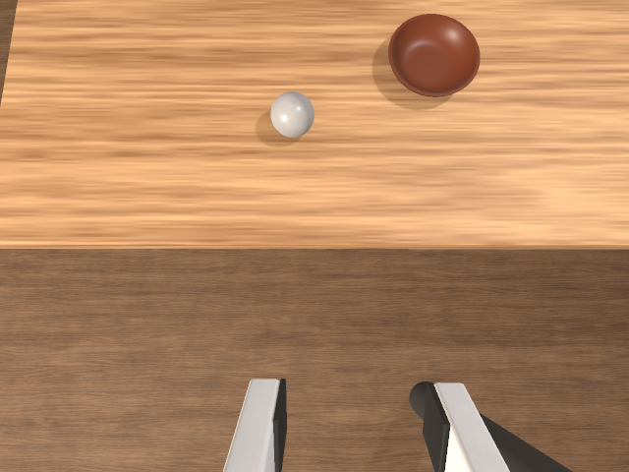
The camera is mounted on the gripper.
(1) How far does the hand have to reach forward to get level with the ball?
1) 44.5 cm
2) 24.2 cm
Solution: 2)
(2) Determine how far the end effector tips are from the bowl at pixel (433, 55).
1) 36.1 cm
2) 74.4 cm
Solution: 1)
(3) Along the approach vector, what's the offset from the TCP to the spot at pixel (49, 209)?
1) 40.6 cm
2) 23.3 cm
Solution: 2)
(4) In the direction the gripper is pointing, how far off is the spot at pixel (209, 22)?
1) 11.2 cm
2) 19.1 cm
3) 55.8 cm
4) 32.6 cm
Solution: 4)
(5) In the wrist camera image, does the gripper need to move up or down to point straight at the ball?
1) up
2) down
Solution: 1)
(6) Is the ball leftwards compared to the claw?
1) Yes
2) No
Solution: 1)
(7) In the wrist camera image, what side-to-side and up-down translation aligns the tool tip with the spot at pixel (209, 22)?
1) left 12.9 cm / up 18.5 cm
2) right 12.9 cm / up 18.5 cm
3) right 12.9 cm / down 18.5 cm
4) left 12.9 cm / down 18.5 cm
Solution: 1)
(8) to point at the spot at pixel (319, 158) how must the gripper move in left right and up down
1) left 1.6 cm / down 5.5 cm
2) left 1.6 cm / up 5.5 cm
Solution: 2)
